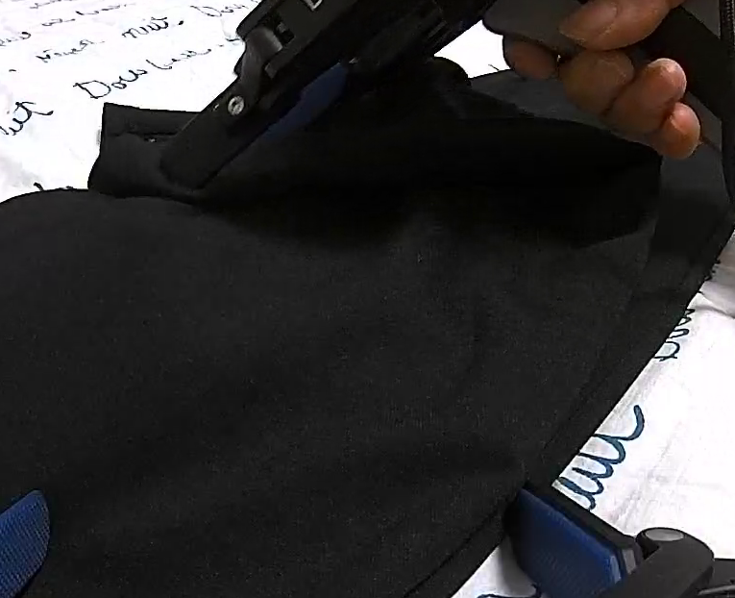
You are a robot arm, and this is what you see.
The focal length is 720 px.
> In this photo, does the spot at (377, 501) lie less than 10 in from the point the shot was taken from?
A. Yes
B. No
A. Yes
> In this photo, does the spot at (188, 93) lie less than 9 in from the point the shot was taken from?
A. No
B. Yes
A. No
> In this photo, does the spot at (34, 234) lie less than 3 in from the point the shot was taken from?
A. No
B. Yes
A. No
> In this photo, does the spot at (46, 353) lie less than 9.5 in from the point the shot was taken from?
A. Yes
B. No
A. Yes
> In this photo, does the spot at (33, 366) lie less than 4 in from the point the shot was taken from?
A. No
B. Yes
A. No
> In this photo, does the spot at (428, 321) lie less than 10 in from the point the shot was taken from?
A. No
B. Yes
B. Yes
